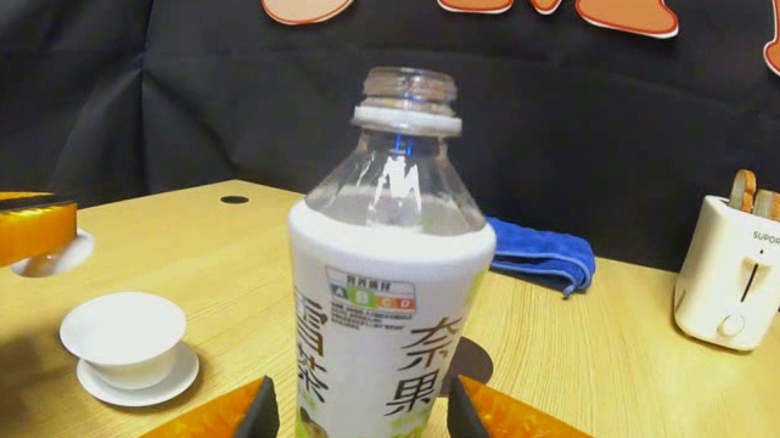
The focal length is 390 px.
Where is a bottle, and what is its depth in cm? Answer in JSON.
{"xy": [390, 230], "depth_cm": 8.8}
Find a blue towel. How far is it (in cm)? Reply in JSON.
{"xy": [553, 254], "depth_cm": 40.1}
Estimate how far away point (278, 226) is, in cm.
56.2
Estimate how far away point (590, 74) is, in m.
0.404
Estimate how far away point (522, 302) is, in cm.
37.5
